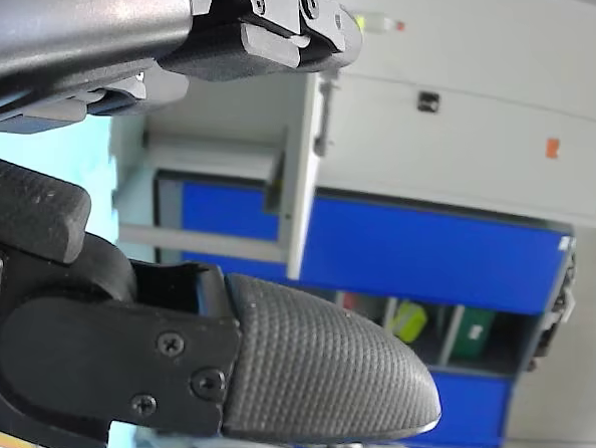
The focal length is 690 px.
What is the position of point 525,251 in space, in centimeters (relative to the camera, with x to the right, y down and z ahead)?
(89.9, 9.9, 252.6)

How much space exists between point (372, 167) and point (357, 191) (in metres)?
0.115

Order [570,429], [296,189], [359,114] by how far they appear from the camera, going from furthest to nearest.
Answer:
[570,429], [359,114], [296,189]

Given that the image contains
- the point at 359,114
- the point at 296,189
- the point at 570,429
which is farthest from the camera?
the point at 570,429

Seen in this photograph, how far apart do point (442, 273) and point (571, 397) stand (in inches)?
58.96

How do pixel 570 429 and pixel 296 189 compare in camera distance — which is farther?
pixel 570 429

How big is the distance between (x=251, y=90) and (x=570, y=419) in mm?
2655

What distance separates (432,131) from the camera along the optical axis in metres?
2.363

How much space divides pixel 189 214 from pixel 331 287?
624 millimetres

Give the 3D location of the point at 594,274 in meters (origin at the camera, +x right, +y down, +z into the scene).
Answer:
(1.465, 0.228, 2.993)

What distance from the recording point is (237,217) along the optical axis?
254.9 cm

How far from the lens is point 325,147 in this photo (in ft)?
5.770

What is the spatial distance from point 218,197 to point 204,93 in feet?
1.325

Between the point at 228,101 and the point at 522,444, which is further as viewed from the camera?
the point at 522,444

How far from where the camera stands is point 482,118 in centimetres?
232.0

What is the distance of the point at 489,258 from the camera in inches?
100.38

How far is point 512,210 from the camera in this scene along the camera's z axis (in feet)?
8.126

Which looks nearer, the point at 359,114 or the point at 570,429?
the point at 359,114

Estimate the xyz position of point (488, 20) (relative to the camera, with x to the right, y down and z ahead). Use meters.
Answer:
(0.669, -0.715, 2.154)

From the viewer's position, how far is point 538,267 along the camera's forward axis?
2.558 meters

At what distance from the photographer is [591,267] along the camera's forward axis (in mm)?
2974

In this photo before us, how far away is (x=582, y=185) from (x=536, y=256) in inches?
13.90

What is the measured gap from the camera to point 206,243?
1.803m
